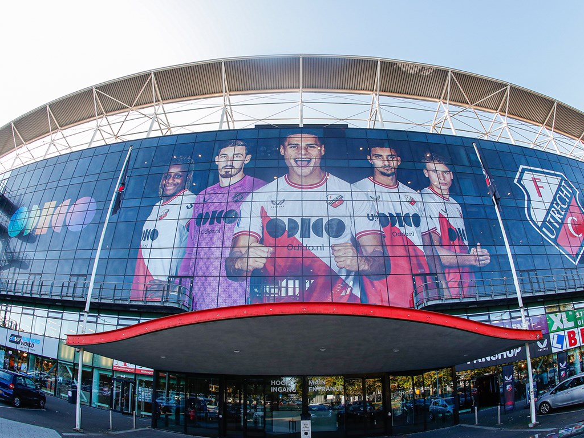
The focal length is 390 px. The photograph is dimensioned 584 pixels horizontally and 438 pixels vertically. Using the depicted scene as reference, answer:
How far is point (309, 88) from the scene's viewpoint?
38364 mm

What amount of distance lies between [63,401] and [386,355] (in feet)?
77.7

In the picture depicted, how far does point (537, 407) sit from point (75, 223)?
115 ft

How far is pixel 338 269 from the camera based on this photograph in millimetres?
27364

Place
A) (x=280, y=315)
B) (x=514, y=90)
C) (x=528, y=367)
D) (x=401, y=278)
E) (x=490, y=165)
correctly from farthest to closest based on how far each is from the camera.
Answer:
(x=514, y=90), (x=490, y=165), (x=401, y=278), (x=528, y=367), (x=280, y=315)

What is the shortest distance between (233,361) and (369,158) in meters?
21.0

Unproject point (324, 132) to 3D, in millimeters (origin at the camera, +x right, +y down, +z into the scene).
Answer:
(2793, -7391, 32949)

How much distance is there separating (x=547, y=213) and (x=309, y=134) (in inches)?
855

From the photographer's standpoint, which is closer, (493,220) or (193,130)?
(493,220)

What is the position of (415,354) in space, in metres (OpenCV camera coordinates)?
(5.14, 5.63, 15.87)

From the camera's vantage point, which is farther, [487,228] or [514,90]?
[514,90]

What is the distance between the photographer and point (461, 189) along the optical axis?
103 feet

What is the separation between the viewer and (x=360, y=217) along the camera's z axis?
29.2 meters

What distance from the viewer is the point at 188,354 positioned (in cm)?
1583

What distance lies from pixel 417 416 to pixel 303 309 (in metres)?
11.3

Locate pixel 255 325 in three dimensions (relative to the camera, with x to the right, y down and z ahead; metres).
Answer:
(-1.17, 3.43, 12.53)

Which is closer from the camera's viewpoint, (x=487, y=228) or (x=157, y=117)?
(x=487, y=228)

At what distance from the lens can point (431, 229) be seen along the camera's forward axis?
29.3 meters

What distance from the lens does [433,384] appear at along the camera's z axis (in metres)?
19.2

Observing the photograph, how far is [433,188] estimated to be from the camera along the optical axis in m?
31.1

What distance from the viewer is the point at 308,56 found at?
37.0 metres

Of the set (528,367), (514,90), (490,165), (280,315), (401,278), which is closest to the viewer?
(280,315)

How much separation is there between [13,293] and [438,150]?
121 ft
